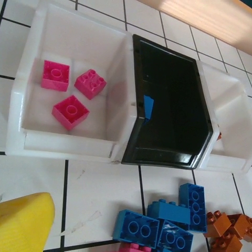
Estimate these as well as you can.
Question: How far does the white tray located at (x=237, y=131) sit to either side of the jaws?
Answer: 0.160 metres to the right

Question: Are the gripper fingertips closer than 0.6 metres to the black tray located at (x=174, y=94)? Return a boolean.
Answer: true

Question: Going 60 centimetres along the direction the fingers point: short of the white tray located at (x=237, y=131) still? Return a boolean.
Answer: false

